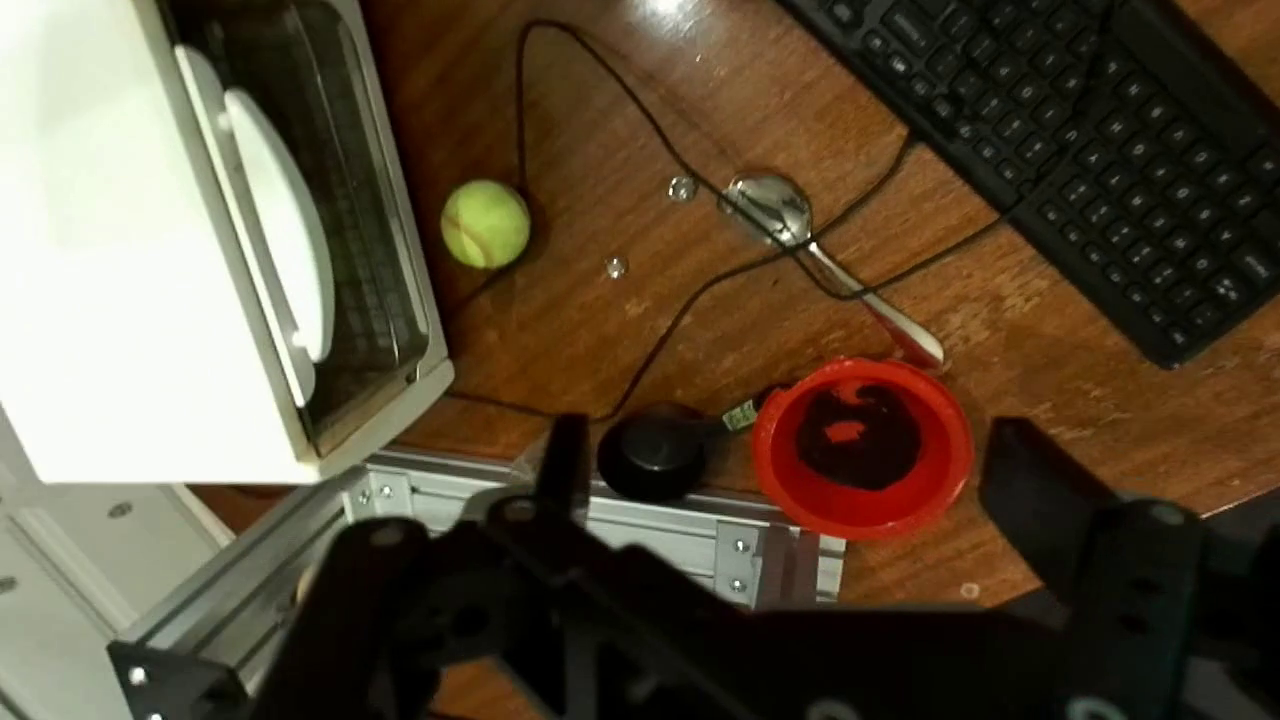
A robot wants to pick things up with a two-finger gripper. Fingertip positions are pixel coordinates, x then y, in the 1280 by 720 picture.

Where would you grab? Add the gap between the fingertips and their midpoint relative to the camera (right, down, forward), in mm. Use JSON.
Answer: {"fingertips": [[462, 169], [520, 271]], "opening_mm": 82, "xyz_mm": [-112, -103, 534]}

